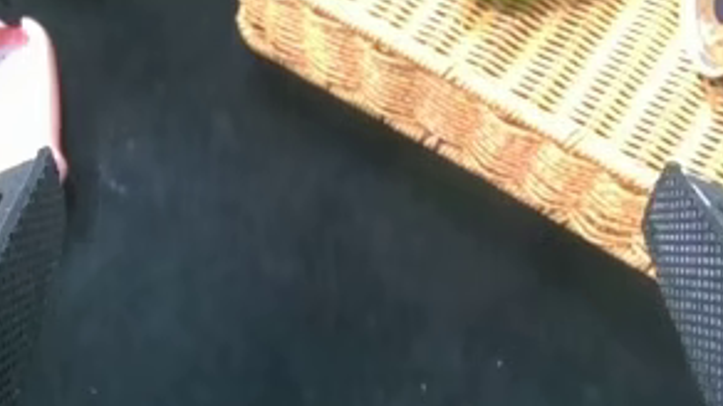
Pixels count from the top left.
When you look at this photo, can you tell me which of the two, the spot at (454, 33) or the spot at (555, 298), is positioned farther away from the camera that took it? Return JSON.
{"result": "spot at (454, 33)"}
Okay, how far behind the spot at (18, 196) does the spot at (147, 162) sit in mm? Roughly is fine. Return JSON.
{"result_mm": 280}
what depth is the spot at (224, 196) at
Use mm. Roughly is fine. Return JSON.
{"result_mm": 383}
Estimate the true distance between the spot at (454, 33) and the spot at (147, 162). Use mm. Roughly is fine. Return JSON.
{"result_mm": 169}
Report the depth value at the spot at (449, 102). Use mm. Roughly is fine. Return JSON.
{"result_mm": 355}
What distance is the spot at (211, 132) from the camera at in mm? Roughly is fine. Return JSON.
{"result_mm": 399}
